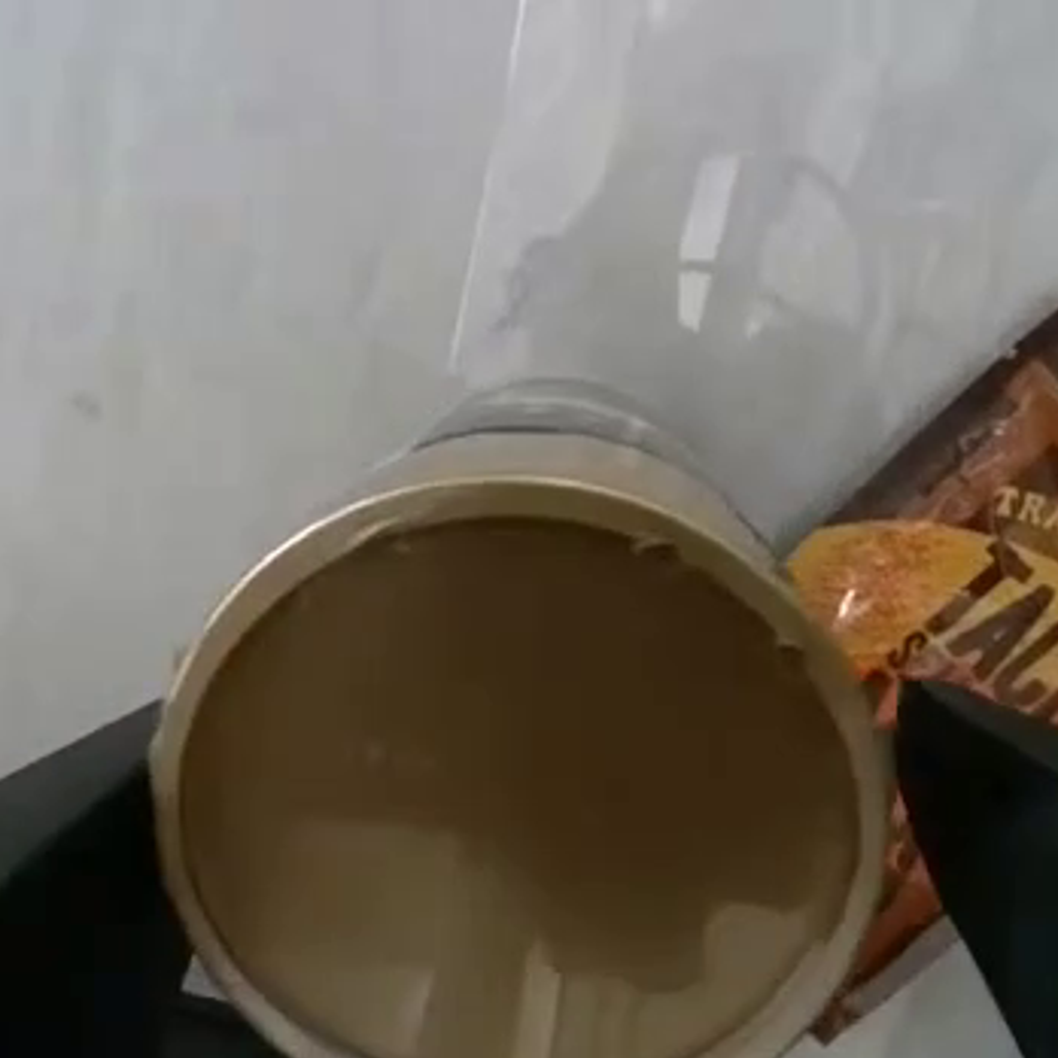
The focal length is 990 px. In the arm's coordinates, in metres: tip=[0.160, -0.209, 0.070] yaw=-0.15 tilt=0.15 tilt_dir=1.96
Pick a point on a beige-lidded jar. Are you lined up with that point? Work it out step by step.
Beige-lidded jar: pixel (515, 761)
Going straight down, the gripper lands at: (580, 727)
Error right in the image ≈ -0.005 m
Error up in the image ≈ 0.008 m (as if seen from straight overhead; perspective puts the point's pixel below the landing spot)
Image right, in the arm's axes = (cos(yaw), sin(yaw)) = (cos(-0.15), sin(-0.15)) = (0.989, -0.149)
Image up, in the arm's axes = (-sin(yaw), cos(yaw)) = (0.149, 0.989)
Move = error right · image right + error up · image up = -0.005 · (0.989, -0.149) + 0.008 · (0.149, 0.989) = (-0.004, 0.009) m
Goal = tip + move = (0.160, -0.209) + (-0.004, 0.009) = (0.156, -0.200) m
Distance to move = √((-0.004)² + 0.009²) = 0.010 m
Lined up (within 0.02 m)? 0.010 < 0.02, so yes
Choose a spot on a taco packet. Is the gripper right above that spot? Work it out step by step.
Taco packet: pixel (1032, 652)
Going straight down, the gripper lands at: (580, 727)
Error right in the image ≈ 0.080 m
Error up in the image ≈ -0.012 m (as if seen from straight overhead; perspective puts the point's pixel above the landing spot)
Image right, in the arm's axes = (cos(yaw), sin(yaw)) = (cos(-0.15), sin(-0.15)) = (0.989, -0.149)
Image up, in the arm's axes = (-sin(yaw), cos(yaw)) = (0.149, 0.989)
Move = error right · image right + error up · image up = 0.080 · (0.989, -0.149) + (-0.012) · (0.149, 0.989) = (0.077, -0.024) m
Goal = tip + move = (0.160, -0.209) + (0.077, -0.024) = (0.237, -0.233) m
Distance to move = √(0.077² + (-0.024)²) = 0.081 m
Lined up (within 0.02 m)? 0.081 ≥ 0.02, so no
